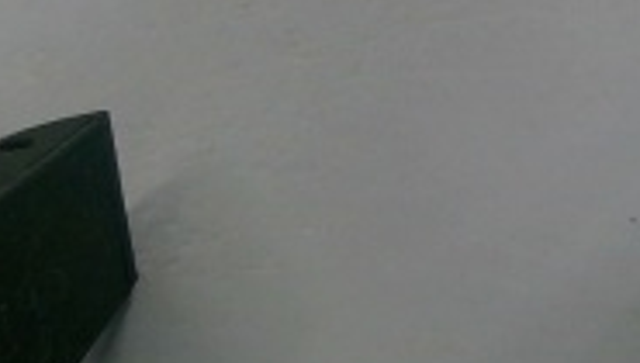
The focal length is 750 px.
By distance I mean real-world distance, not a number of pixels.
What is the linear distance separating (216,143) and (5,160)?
0.112ft

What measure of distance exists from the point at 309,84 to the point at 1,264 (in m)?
0.05

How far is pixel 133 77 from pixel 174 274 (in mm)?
31

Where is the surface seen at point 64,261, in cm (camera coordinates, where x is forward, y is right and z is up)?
(7.9, -2.5, -0.8)

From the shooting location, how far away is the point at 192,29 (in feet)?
0.38

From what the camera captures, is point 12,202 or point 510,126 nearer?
point 12,202

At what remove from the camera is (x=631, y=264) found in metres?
0.09

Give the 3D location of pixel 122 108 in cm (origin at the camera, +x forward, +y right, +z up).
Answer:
(11.2, -2.7, 1.0)

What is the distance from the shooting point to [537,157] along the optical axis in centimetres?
10.1

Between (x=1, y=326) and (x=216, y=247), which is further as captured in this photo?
(x=216, y=247)

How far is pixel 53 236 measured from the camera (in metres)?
0.08

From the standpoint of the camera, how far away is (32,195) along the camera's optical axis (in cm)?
7.5

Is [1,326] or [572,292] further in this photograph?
[572,292]

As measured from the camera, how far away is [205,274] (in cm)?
10.1

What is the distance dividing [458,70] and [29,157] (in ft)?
0.19

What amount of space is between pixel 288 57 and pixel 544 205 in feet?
0.14

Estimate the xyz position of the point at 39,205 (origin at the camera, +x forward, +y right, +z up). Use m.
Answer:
(0.076, -0.026, -0.002)

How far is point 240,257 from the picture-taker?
101 mm

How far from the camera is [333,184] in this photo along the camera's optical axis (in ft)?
0.34

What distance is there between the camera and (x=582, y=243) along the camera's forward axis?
0.313ft
